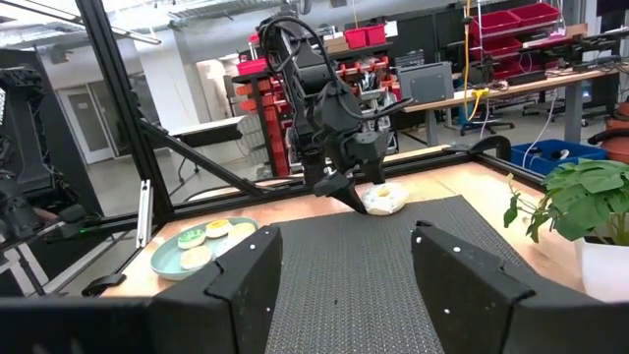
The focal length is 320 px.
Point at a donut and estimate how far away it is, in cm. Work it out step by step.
Pixel: (382, 200)
Edge pixels: (364, 203), (409, 194)
Size in pixels = sqrt((409 - 364)^2 + (203 - 194)^2) = 46 px
Actual size ≈ 8.8 cm
Depth = focal length * actual size / size in pixels = 320 * 8.8 / 46 = 61.2 cm
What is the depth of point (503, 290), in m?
0.061
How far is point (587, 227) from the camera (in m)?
0.246
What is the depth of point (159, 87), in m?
4.533
